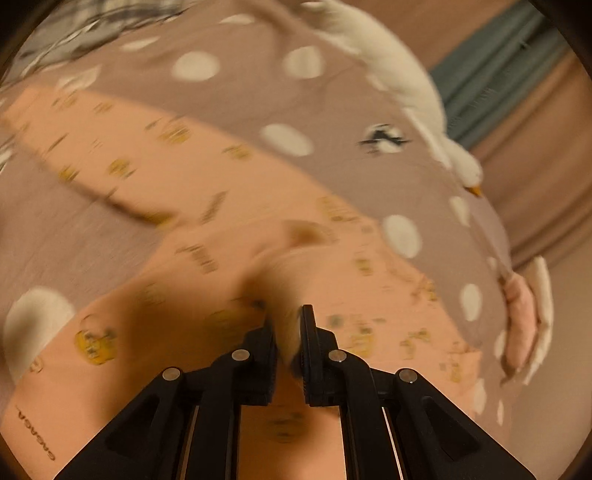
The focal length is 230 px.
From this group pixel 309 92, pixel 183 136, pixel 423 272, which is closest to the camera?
pixel 183 136

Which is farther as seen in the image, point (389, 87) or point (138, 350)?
point (389, 87)

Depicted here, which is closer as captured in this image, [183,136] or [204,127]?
[183,136]

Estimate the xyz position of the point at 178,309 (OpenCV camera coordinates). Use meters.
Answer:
(-0.070, 0.041, 0.120)

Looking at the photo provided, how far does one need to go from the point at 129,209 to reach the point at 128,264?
0.045m

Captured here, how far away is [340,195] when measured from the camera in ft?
0.961

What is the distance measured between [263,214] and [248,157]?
2.97 inches

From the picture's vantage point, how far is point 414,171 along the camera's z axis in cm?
35.6

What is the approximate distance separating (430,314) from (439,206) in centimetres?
20.2

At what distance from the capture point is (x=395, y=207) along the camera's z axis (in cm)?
33.0

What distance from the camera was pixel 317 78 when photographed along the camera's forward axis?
1.114 ft

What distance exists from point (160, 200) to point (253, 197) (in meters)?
0.083

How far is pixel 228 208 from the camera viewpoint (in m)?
0.179

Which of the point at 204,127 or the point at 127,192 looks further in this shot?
the point at 204,127

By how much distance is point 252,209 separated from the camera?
0.633 feet

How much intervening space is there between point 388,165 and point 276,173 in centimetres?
21.4

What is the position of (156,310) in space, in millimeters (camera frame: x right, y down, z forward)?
(-82, 40, 113)

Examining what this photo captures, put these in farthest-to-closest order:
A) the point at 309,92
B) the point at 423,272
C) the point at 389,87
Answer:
1. the point at 389,87
2. the point at 309,92
3. the point at 423,272

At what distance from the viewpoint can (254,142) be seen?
0.265 m

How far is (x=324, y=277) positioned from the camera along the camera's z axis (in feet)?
0.627

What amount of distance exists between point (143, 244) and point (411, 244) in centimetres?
33.2

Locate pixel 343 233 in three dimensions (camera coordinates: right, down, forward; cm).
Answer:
(5.1, -0.7, 24.5)

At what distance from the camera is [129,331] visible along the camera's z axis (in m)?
0.098
